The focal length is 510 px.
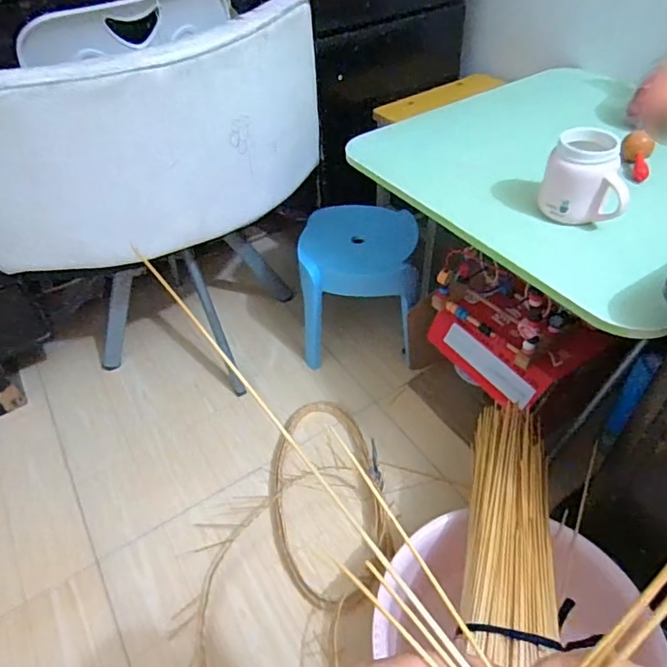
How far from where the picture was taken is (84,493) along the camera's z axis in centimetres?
94.0

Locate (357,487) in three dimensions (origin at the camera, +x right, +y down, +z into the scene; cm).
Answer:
(4.4, 27.7, 92.0)

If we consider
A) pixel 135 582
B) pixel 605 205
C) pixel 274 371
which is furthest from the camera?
pixel 274 371

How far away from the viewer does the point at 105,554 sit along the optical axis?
0.855 metres

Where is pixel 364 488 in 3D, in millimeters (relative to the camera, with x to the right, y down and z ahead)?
(56, 278, 920)

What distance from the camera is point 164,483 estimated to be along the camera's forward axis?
0.963m

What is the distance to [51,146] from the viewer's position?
2.313 feet

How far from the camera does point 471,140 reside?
86.8 cm

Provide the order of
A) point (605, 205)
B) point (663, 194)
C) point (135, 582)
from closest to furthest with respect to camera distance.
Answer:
1. point (605, 205)
2. point (663, 194)
3. point (135, 582)

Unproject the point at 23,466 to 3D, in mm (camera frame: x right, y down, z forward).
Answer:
(-590, 253, 978)

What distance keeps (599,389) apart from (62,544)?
0.944 meters

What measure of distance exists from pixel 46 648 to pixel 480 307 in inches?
34.99

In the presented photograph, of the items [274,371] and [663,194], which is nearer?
[663,194]

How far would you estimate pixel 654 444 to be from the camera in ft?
2.041

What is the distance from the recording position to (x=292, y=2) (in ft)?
2.691

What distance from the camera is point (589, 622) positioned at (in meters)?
0.685

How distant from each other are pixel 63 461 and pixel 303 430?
464 mm

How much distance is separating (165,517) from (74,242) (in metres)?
0.494

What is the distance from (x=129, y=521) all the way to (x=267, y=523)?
244 millimetres

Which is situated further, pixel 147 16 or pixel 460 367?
pixel 460 367

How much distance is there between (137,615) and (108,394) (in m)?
0.480

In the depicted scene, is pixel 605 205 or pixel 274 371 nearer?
pixel 605 205

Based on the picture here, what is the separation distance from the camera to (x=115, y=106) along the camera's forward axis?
683mm
